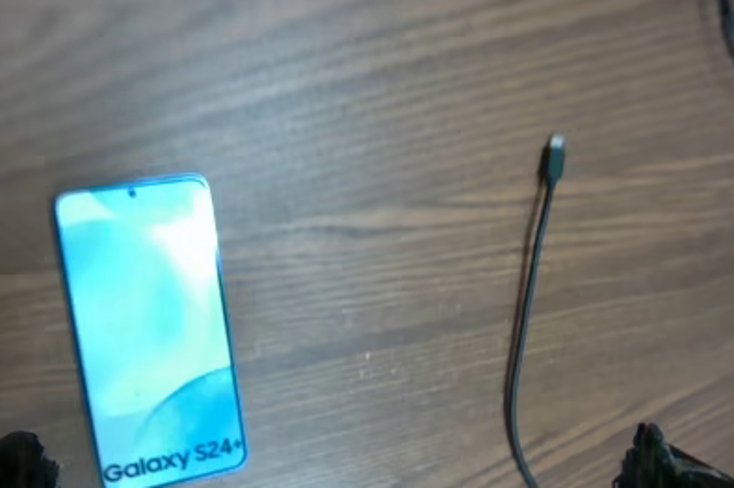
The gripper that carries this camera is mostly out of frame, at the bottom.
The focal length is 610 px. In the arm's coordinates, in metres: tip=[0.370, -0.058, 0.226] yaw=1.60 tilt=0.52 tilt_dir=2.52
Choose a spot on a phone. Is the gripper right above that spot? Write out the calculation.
Phone: at (138, 234)
Where the gripper would land: (196, 295)
Error right in the image ≈ -0.028 m
Error up in the image ≈ 0.032 m
Image right, in the arm's axes = (cos(yaw), sin(yaw)) = (cos(1.60), sin(1.60)) = (-0.029, 1.000)
Image up, in the arm's axes = (-sin(yaw), cos(yaw)) = (-1.000, -0.029)
Move = error right * image right + error up * image up = -0.028 * (-0.029, 1.000) + 0.032 * (-1.000, -0.029) = (-0.031, -0.029) m
New position = tip + move = (0.370, -0.058) + (-0.031, -0.029) = (0.339, -0.087) m
Distance to move = sqrt((-0.031)^2 + (-0.029)^2) = 0.042 m
Lined up (within 0.02 m)? 0.042 >= 0.02, so no
